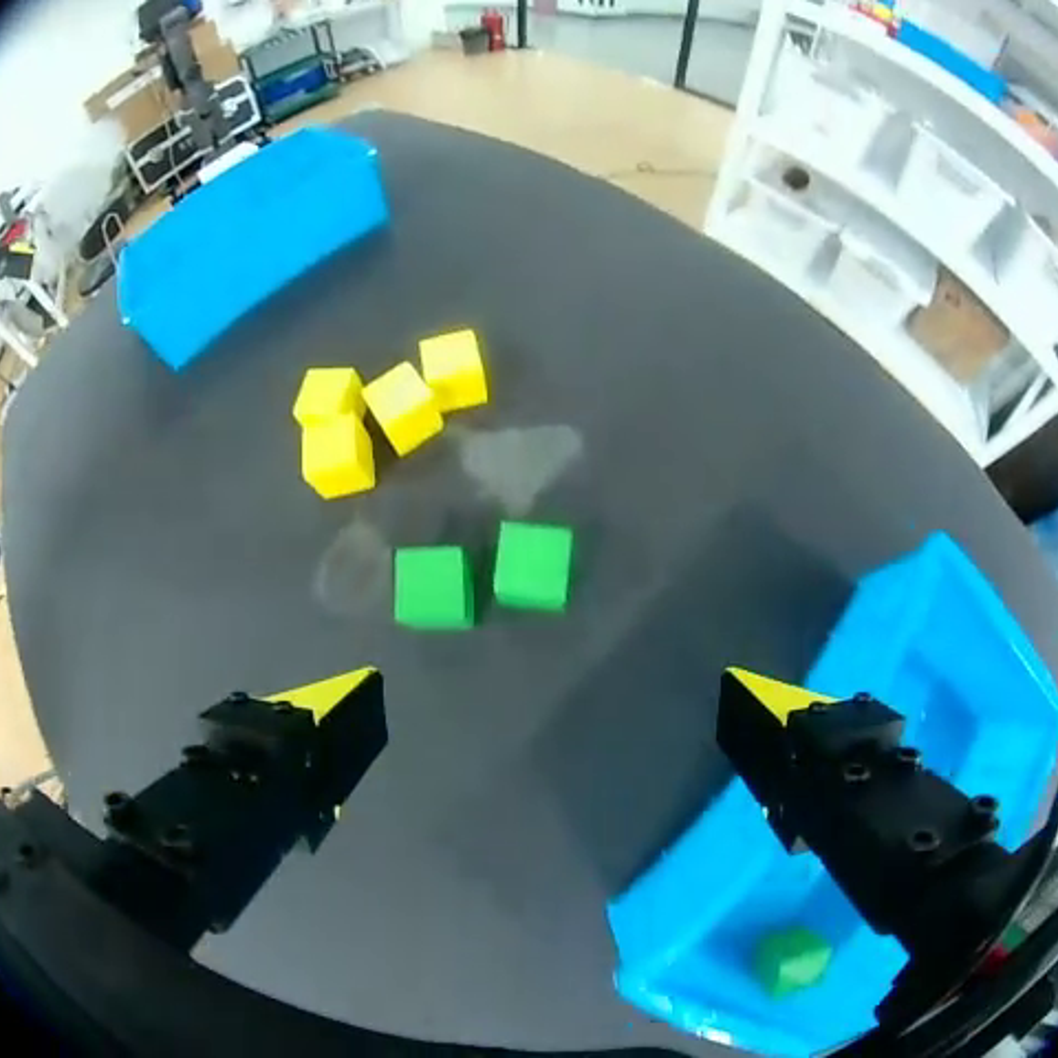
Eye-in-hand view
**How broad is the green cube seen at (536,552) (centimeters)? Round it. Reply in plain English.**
Approximately 3 centimeters.

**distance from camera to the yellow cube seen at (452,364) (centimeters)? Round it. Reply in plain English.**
It's about 23 centimeters away.

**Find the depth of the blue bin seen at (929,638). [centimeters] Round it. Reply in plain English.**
It's 19 centimeters away.

